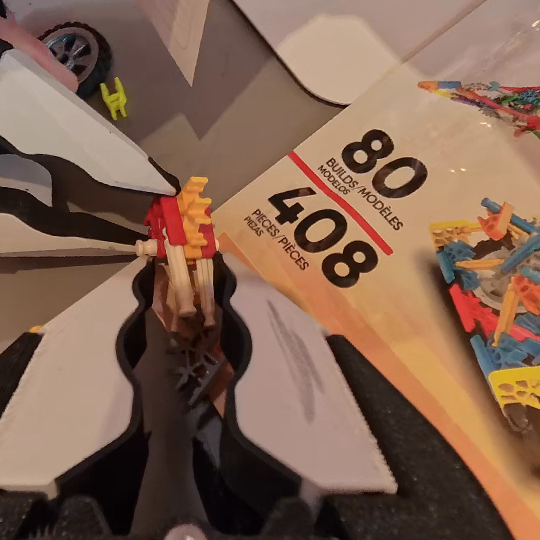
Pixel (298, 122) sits 18 cm from the camera.
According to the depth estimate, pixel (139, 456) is 7 cm from the camera.
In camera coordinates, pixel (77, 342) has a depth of 8 cm.
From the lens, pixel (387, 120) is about 17 cm away.
